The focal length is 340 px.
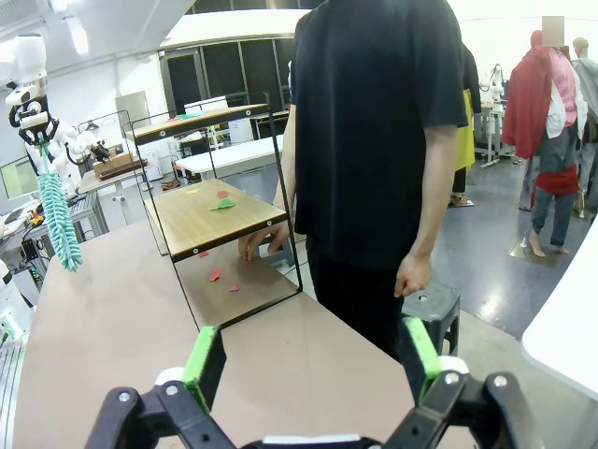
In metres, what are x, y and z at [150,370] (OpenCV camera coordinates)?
(-0.239, 0.223, 0.474)

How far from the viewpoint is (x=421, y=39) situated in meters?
0.48

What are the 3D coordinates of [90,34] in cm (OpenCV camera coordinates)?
(-257.9, -244.1, 304.8)

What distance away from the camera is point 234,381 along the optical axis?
0.45 meters

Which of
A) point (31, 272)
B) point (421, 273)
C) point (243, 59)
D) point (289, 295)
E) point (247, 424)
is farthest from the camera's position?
point (243, 59)

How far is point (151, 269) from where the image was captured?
0.80 m

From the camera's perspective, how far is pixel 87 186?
2.16m

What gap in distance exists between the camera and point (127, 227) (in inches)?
44.36

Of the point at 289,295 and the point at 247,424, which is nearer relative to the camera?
the point at 247,424

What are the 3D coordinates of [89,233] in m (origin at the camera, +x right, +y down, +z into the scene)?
(-1.970, 0.010, 2.730)

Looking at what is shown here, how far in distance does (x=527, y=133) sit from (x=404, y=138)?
1687 mm

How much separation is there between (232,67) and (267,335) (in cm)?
637.2

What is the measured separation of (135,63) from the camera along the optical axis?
4.93m

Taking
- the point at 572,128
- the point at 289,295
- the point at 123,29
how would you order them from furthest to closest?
the point at 123,29, the point at 572,128, the point at 289,295

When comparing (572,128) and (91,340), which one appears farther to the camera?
(572,128)

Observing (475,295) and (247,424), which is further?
(475,295)

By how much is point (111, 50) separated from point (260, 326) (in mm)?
5608

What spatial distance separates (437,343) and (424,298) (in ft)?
0.58

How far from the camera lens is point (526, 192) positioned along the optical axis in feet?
7.88

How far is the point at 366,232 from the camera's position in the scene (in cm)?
67.4

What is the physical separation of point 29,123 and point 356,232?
33.19 inches

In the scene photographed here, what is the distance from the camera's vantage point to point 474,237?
2.24 metres

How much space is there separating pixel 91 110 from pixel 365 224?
589.8cm
